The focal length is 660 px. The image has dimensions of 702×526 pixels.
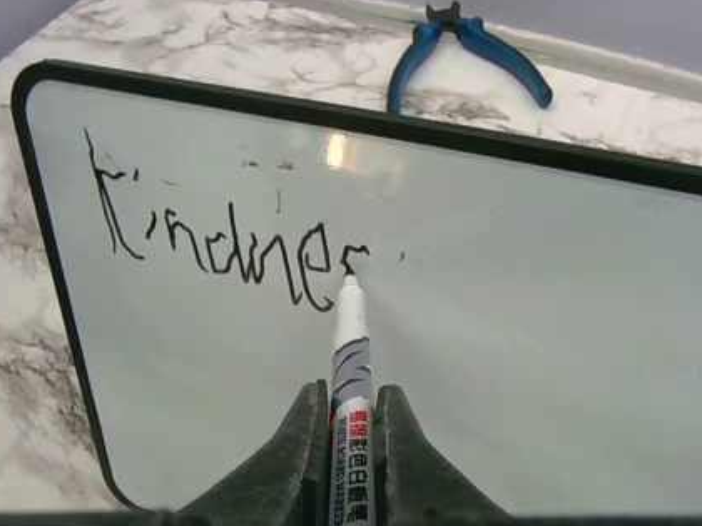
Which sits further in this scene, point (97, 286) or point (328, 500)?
point (97, 286)

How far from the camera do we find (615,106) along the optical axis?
0.48 meters

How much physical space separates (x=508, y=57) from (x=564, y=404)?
38.3cm

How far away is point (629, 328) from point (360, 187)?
0.273ft

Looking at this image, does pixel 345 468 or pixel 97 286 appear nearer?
pixel 345 468

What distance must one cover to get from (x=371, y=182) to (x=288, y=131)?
28 mm

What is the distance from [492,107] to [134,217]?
0.34 meters

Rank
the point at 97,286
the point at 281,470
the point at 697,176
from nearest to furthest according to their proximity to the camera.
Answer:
the point at 281,470, the point at 697,176, the point at 97,286

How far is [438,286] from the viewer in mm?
191

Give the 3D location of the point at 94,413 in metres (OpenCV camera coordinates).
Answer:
(-0.112, 0.066, 0.289)

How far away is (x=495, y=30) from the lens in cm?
56.5

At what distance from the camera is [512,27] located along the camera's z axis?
22.28 inches

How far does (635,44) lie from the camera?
0.52 m

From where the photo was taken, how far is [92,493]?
0.34m

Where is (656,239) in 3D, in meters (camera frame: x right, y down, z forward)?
(0.076, -0.006, 0.159)

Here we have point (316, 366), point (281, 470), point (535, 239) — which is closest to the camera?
point (281, 470)

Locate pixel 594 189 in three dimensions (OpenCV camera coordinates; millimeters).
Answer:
(60, -18, 161)

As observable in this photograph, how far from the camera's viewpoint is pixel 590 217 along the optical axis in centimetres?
16.4

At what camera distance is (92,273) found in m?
0.25

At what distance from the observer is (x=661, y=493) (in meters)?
0.19

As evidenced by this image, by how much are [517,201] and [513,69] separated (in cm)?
37.5

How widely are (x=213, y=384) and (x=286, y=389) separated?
0.106 ft

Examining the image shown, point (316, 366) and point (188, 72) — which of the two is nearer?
point (316, 366)
